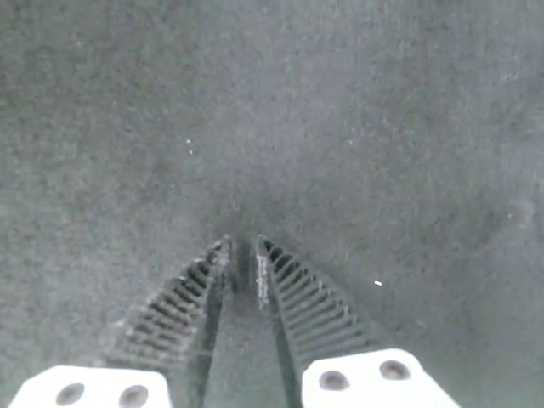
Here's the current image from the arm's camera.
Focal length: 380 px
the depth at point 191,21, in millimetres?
117
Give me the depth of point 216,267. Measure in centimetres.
10.6
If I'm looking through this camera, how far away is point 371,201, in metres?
0.131
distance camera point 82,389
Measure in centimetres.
7.1
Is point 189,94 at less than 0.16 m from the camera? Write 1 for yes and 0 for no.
1
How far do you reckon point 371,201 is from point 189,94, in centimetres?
6.9
